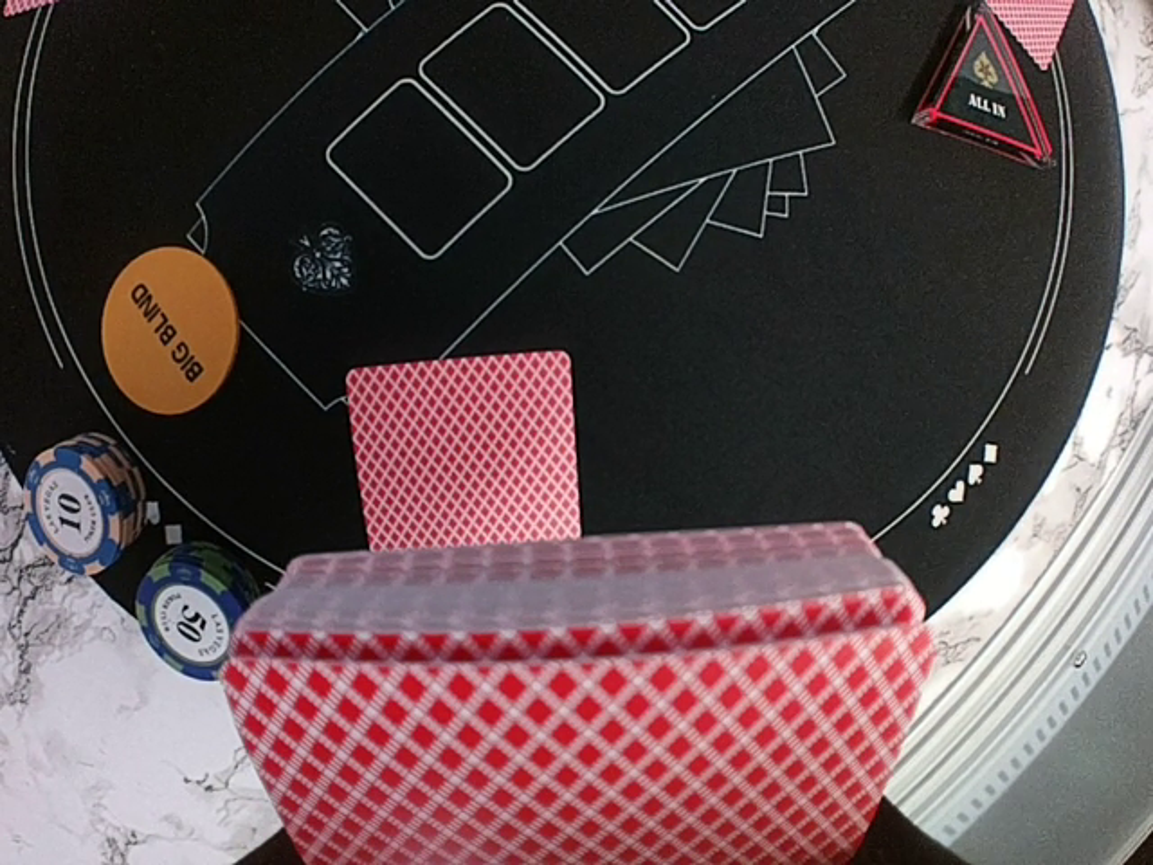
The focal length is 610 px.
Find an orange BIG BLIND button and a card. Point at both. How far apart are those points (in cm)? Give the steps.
Orange BIG BLIND button: pixel (170, 332), depth ≈ 14.5 cm
Card: pixel (465, 440), depth ≈ 16.8 cm
Offset in the image plane ≈ 9.2 cm
Depth offset = 16.8 - 14.5 = 2.3 cm
Distance = √(offset in the image plane² + depth offset²) = √(9.2² + 2.3²) = 9.5 cm
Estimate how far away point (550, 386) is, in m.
0.169
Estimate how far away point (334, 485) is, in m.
0.166
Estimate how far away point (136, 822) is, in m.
0.184
